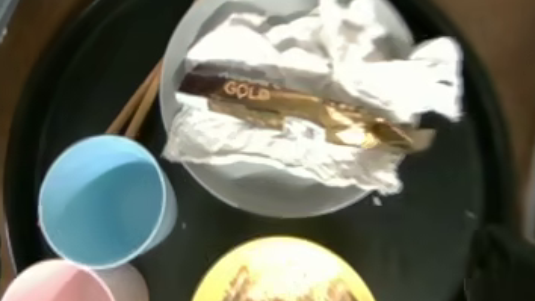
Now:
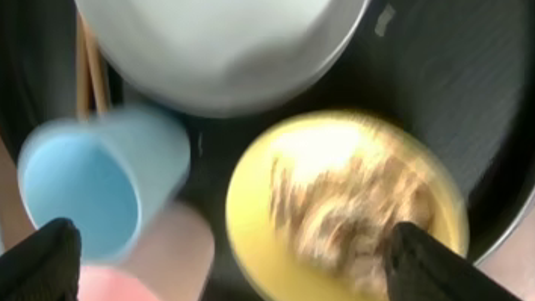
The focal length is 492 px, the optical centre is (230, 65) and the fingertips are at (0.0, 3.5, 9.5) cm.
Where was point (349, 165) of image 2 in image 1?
[304, 299]
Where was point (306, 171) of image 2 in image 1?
[263, 290]
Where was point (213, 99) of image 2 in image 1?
[223, 193]
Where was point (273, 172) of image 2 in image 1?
[236, 279]
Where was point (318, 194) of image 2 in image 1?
out of view
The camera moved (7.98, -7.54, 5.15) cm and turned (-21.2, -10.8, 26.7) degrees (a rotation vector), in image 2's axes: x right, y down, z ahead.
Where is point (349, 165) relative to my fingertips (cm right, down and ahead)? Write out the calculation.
Match in image 1: (304, 299)
Lens distortion: small
With the camera's turn undone = (304, 299) rotated by (21.2, 10.8, -26.7) degrees = (446, 38)
Disparity in y = 38 - 165 = -127 px
Pixels from centre = 38 - 65 = -27 px
Depth = (focal length · move down - pixels from centre · move ahead) / disparity = (492 · (-7.54) - (-27) · 5.15) / (-127) = (-3709.68 - (-139.05)) / (-127) = -3570.63 / (-127) = 28.1 cm
Right of the camera = (x - centre x) · depth / focal length = (349 - 230) · 28.1 / 492 = 6.8 cm
Down from the camera = (y - centre y) · depth / focal length = (165 - 65) · 28.1 / 492 = 5.7 cm
Offset = (right, down, depth) - fingertips = (6.8, 5.7, 28.1) - (0.0, 3.5, 9.5) = (6.8, 2.2, 18.6) cm
Would closing now pinch that exact spot? no
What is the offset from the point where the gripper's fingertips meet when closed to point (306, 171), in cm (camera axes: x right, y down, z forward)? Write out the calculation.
Match in image 1: (263, 290)
Lens distortion: small
With the camera's turn undone = (263, 290) rotated by (21.2, 10.8, -26.7) degrees = (404, 47)
Disparity in y = 47 - 171 = -124 px
Pixels from centre = 47 - 65 = -18 px
Depth = (focal length · move down - pixels from centre · move ahead) / disparity = (492 · (-7.54) - (-18) · 5.15) / (-124) = (-3709.68 - (-92.7)) / (-124) = -3616.98 / (-124) = 29.2 cm
Right of the camera = (x - centre x) · depth / focal length = (306 - 230) · 29.2 / 492 = 4.5 cm
Down from the camera = (y - centre y) · depth / focal length = (171 - 65) · 29.2 / 492 = 6.3 cm
Offset = (right, down, depth) - fingertips = (4.5, 6.3, 29.2) - (0.0, 3.5, 9.5) = (4.5, 2.8, 19.7) cm
Would closing now pinch that exact spot? no
